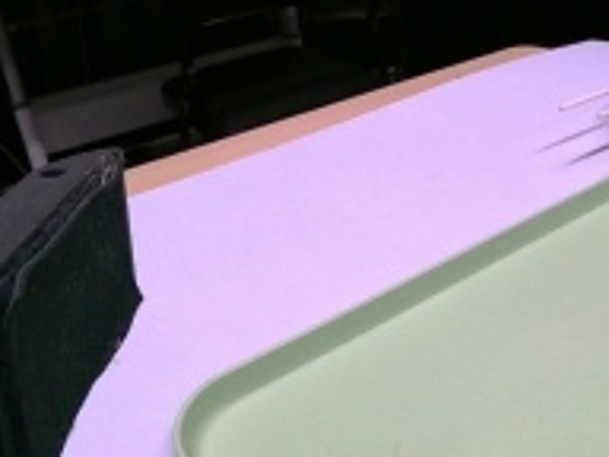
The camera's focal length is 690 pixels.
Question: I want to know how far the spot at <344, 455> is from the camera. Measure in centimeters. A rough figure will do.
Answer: approximately 26 centimeters

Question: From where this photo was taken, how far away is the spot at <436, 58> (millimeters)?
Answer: approximately 1659 millimeters

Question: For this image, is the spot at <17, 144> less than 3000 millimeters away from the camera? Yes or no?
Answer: yes

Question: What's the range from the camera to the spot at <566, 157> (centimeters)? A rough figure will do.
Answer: approximately 46 centimeters

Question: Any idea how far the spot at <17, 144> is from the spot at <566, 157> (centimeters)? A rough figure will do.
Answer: approximately 172 centimeters

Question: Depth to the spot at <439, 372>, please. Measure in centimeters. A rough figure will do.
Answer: approximately 29 centimeters

